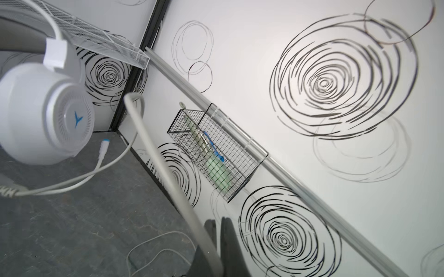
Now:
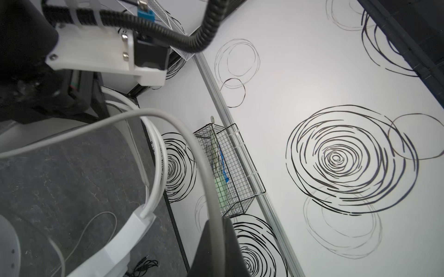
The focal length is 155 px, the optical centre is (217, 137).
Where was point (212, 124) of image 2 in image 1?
[184, 110]
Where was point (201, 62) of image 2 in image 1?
[160, 65]
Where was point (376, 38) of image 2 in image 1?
out of view
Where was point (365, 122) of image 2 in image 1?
[336, 31]
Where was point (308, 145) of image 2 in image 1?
[291, 85]
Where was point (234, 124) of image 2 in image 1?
[211, 104]
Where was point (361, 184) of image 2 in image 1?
[362, 95]
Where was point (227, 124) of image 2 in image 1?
[206, 107]
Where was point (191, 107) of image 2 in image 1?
[168, 112]
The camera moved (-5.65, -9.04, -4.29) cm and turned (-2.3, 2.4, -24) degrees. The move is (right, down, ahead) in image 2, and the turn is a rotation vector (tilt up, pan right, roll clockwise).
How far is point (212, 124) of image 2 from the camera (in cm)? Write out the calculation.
Same point in image 1: (184, 110)
Lens distortion: small
Without the rotation = (184, 110) rotated by (2.3, -2.4, 24) degrees = (192, 91)
Shift in y = 91 − 124 = -33 px
Pixels from centre = 91 − 137 = -46 px
Depth = (focal length × move down − pixels from centre × move ahead) ÷ shift = (155 × (-9.04) − (-46) × (-4.29)) ÷ (-33) = (-1401.2 − 197.34) ÷ (-33) = -1598.54 ÷ (-33) = 48.4 cm
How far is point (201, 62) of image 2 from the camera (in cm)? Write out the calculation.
Same point in image 1: (160, 65)
Lens distortion: small, but non-square pixels can throw off triangulation
Depth ≈ 68.4 cm
